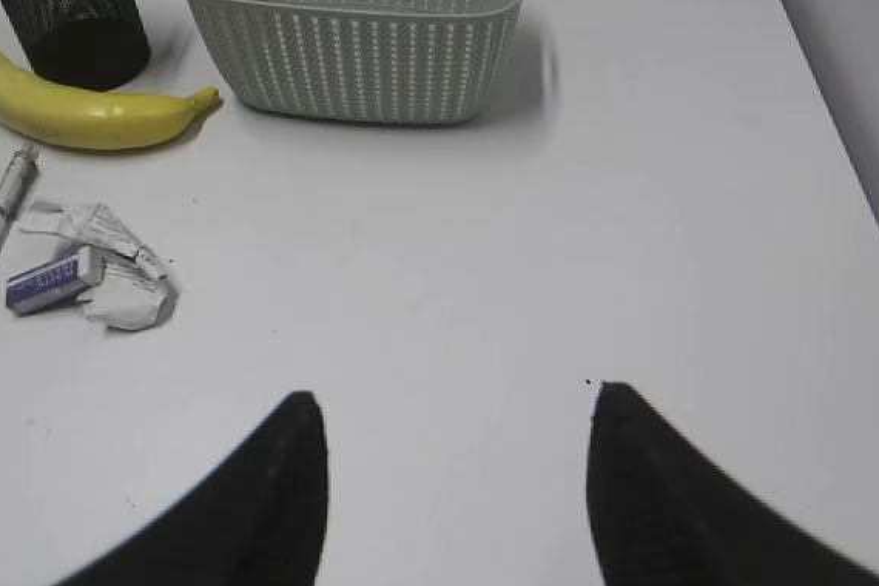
- Of the basket near (336, 33) and the banana, which would the gripper's fingertips have to travel a shorter distance to reach?
= basket
- Which way across the photo must the paper near (128, 301) be dragged so that it reaches the basket near (336, 33)? Answer right or left.
= right
- Is the banana located up or down from the paper near (128, 301), as seen in the picture?
= up
